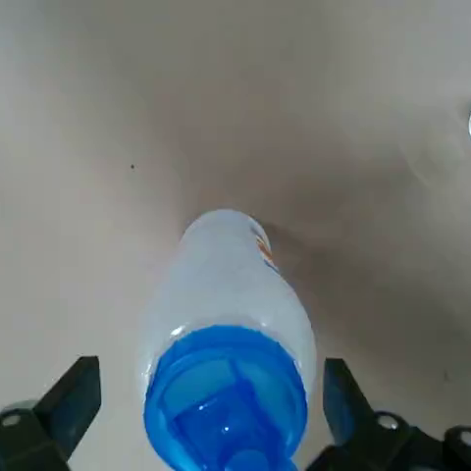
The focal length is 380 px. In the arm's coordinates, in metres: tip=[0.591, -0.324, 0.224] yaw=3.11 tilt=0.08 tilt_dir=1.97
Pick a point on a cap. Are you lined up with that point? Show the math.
Cap: pixel (226, 402)
Where the gripper would land: (214, 364)
Error right in the image ~ 0.005 m
Error up in the image ~ 0.010 m, ignoring height (the point only appears below the landing spot because of the viewpoint)
Image right, in the arm's axes = (cos(yaw), sin(yaw)) = (cos(3.11), sin(3.11)) = (-1.000, 0.032)
Image up, in the arm's axes = (-sin(yaw), cos(yaw)) = (-0.032, -1.000)
Move = error right * image right + error up * image up = 0.005 * (-1.000, 0.032) + 0.010 * (-0.032, -1.000) = (-0.005, -0.010) m
Goal = tip + move = (0.591, -0.324) + (-0.005, -0.010) = (0.586, -0.334) m
Length of the move = sqrt((-0.005)**2 + (-0.010)**2) = 0.011 m
Lined up (within 0.02 m)? 0.011 < 0.02, so yes
